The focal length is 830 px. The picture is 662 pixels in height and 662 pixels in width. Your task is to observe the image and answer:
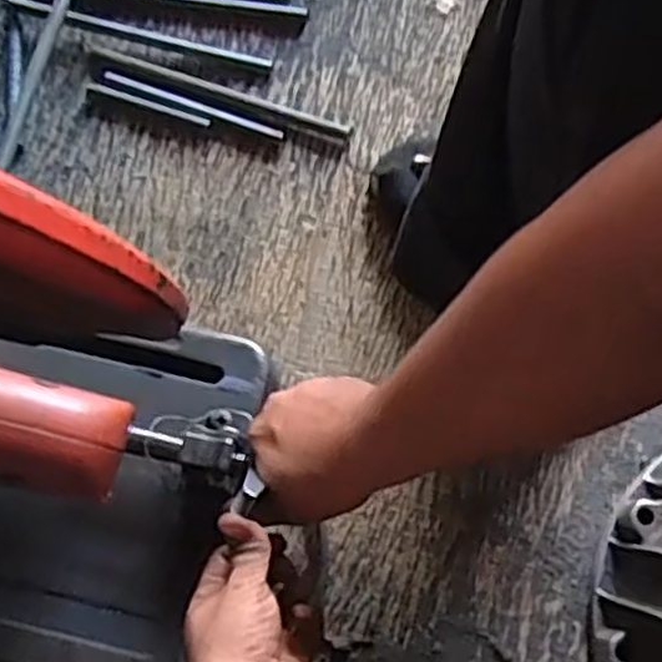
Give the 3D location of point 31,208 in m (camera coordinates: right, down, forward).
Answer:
(-0.116, -0.047, 0.325)

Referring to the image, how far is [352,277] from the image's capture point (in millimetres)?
689

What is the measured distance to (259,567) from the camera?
0.483 metres

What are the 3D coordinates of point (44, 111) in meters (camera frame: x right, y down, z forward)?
(-0.247, -0.189, 0.726)

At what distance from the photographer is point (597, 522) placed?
25.02 inches

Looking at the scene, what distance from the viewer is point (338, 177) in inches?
27.93

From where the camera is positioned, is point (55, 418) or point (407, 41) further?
point (407, 41)

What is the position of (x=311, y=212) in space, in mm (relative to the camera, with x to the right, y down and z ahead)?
(-17, -100, 704)

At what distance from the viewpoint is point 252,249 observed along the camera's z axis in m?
0.695

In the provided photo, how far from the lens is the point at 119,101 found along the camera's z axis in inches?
28.69

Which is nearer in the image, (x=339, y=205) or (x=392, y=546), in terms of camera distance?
(x=392, y=546)

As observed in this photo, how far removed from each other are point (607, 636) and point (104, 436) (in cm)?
45.5

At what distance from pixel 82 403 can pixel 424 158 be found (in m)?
0.472

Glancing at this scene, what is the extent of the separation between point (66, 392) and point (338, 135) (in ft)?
1.615

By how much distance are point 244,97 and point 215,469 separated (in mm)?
353

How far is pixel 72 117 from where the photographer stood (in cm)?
72.7

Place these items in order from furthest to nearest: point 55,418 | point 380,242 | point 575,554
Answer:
point 380,242 → point 575,554 → point 55,418

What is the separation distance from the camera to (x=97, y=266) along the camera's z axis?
1.169 feet

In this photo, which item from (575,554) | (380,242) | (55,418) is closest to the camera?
(55,418)

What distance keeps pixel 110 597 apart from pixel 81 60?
0.456 m

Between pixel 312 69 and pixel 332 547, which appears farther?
pixel 312 69

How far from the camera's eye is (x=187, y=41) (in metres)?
0.741

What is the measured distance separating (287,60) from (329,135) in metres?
0.085
